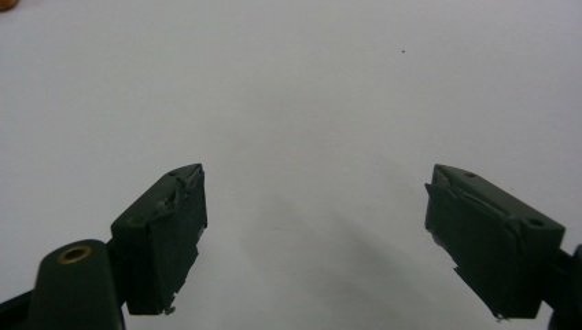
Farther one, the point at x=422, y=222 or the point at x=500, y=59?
point at x=500, y=59
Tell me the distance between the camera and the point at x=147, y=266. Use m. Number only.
0.064
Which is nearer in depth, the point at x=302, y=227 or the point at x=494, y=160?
point at x=302, y=227
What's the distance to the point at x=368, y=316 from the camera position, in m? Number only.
0.112
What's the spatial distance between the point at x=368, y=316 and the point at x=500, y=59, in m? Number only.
0.186
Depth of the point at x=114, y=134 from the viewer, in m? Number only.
0.148
